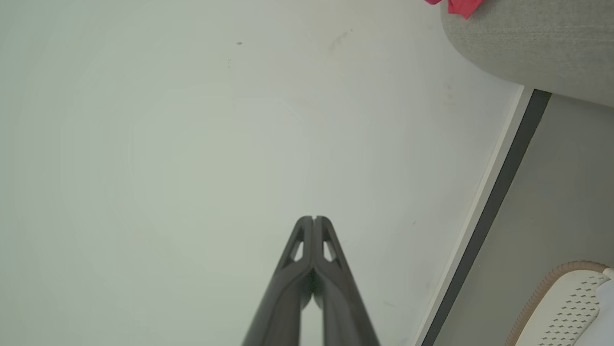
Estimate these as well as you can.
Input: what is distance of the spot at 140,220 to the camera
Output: 24.0 inches.
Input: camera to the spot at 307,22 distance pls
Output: 19.2 inches.
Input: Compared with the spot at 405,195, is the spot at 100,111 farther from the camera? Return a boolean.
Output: False
